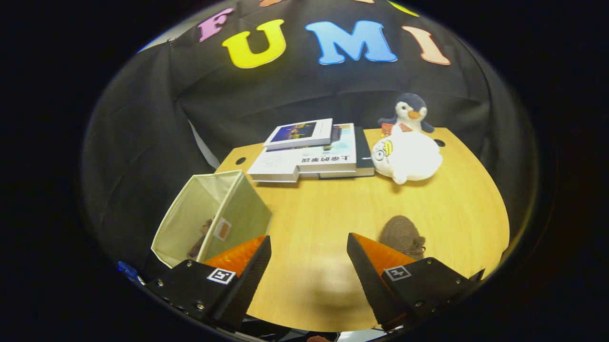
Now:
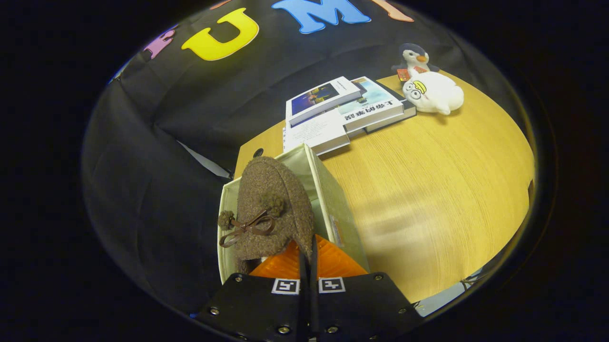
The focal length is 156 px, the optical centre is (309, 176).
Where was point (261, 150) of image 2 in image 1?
[244, 159]
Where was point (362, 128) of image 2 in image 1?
[314, 173]
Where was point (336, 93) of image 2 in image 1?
[310, 134]
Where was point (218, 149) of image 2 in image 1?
[216, 143]
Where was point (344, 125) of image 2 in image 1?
[298, 166]
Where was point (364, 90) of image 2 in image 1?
[338, 138]
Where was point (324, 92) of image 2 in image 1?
[305, 129]
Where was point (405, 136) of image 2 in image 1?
[346, 190]
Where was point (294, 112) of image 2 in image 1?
[273, 139]
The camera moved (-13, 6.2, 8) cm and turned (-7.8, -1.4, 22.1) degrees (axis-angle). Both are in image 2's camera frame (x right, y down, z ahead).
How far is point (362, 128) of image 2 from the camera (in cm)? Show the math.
Same point in image 1: (314, 173)
Lens distortion: too large to triangulate
Depth by eye: about 35.4 cm
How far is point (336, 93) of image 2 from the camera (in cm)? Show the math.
Same point in image 1: (310, 134)
Lens distortion: too large to triangulate
Depth by eye: about 38.5 cm
